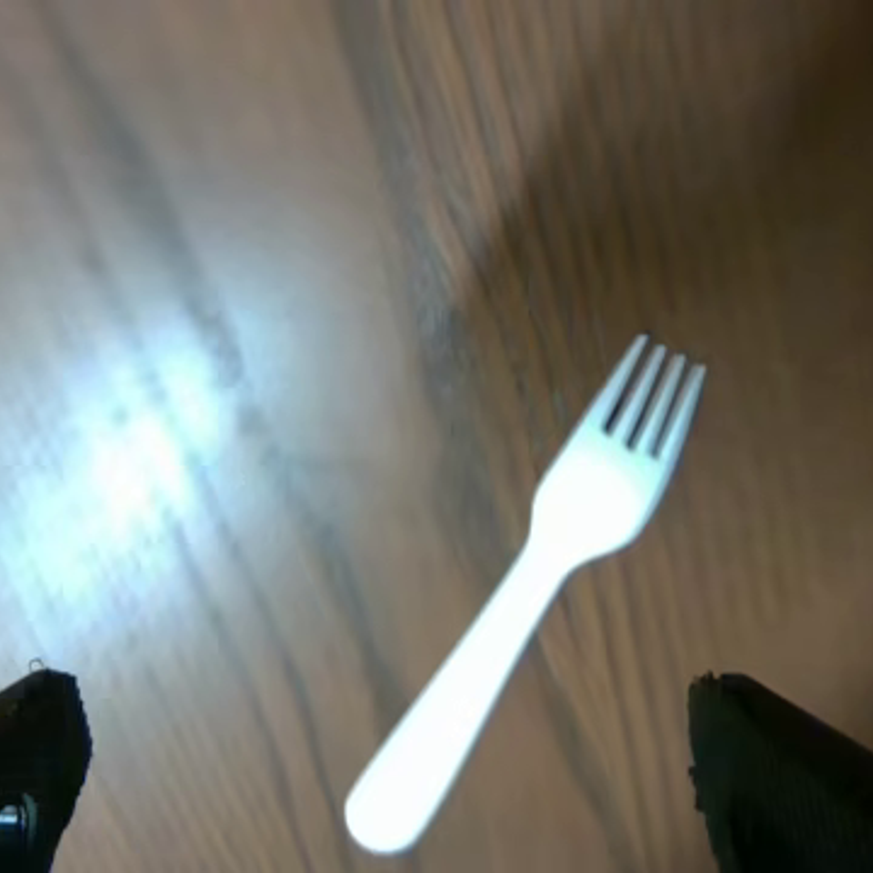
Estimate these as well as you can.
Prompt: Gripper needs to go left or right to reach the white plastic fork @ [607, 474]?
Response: Right.

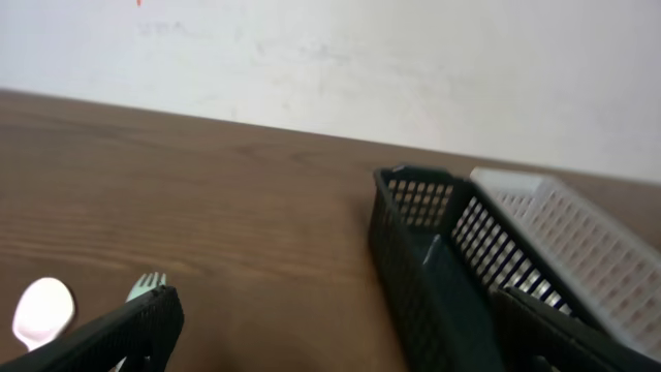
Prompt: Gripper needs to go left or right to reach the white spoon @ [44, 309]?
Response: Left.

